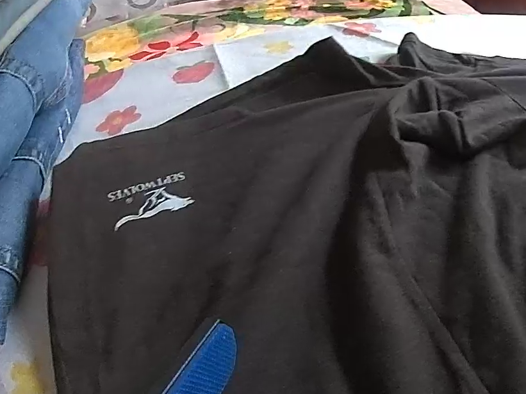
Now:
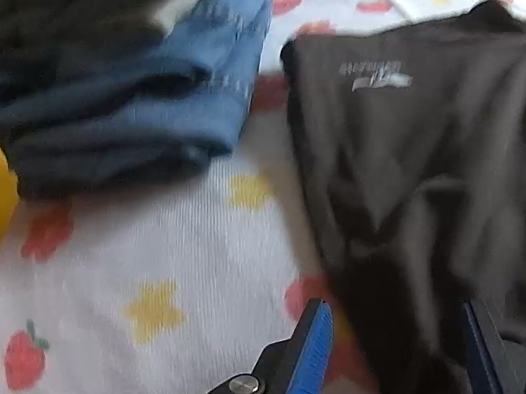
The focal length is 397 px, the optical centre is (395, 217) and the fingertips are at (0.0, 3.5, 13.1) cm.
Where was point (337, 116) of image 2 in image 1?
[89, 278]
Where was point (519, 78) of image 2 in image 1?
[330, 175]
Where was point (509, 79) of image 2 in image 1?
[314, 180]
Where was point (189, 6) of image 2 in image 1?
out of view
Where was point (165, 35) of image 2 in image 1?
out of view
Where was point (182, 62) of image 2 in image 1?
out of view
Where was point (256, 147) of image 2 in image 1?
[29, 323]
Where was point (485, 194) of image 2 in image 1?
out of view
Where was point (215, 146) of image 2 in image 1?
out of view
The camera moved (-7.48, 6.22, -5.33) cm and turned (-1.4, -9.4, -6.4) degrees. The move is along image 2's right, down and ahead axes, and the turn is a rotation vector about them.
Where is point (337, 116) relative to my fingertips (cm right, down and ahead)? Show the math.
Same point in image 1: (89, 278)
Lens distortion: too large to triangulate
Estimated depth ~ 19.7 cm
Right of the camera ~ -3.0 cm
Down from the camera ~ -5.2 cm
From the fingertips = (right, down, depth) - fingertips = (-3.0, -5.2, 19.7) - (0.0, 3.5, 13.1) = (-3.0, -8.7, 6.6) cm
Between the fingers? no
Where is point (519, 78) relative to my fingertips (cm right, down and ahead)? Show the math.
Same point in image 1: (330, 175)
Lens distortion: too large to triangulate
Estimated depth ~ 22.7 cm
Right of the camera ~ 7.7 cm
Down from the camera ~ -8.6 cm
From the fingertips = (right, down, depth) - fingertips = (7.7, -8.6, 22.7) - (0.0, 3.5, 13.1) = (7.7, -12.1, 9.6) cm
Between the fingers? no
